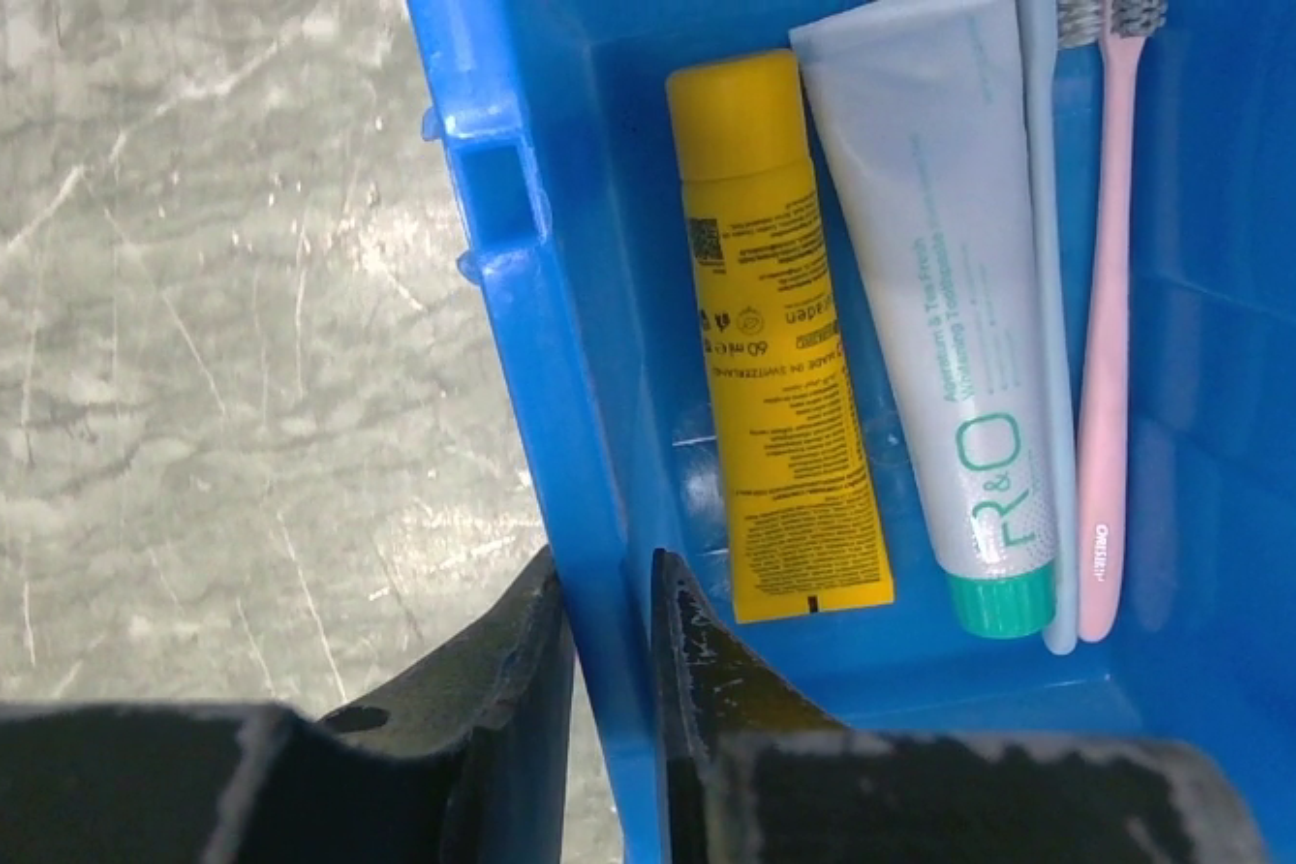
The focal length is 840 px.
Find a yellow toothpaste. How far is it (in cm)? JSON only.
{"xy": [802, 512], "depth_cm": 21.9}
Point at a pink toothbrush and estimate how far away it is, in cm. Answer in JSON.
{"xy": [1099, 524], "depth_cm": 22.5}
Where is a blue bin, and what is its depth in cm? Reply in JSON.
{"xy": [1287, 657], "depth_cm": 18.3}
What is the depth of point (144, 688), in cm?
27.1
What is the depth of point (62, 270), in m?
0.218
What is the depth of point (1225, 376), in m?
0.184
